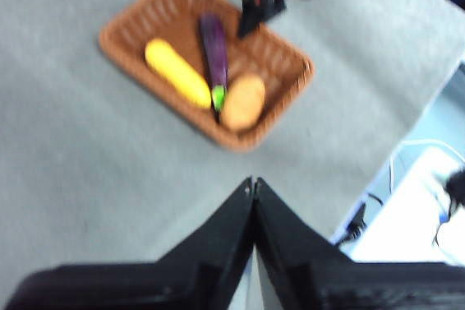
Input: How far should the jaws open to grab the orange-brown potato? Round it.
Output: 6 centimeters wide.
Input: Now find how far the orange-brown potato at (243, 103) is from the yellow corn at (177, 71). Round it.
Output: Roughly 12 centimeters in a straight line.
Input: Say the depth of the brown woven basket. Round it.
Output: Roughly 56 centimeters from the viewpoint.
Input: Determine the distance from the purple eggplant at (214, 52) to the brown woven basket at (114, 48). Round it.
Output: Best guess: 15 centimeters.
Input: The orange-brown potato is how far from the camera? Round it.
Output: Maybe 56 centimeters.
